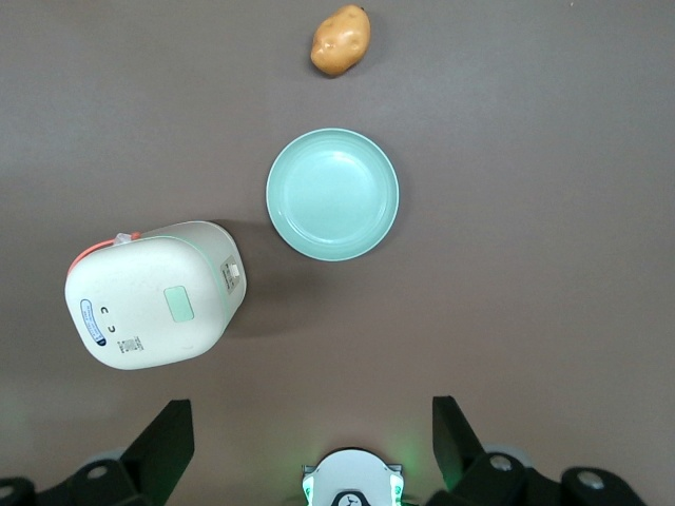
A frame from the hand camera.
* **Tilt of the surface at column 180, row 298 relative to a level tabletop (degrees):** 7
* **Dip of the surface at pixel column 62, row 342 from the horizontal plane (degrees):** 0
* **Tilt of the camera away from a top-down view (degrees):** 15
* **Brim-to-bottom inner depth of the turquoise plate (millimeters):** 15
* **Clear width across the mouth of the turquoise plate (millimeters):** 184
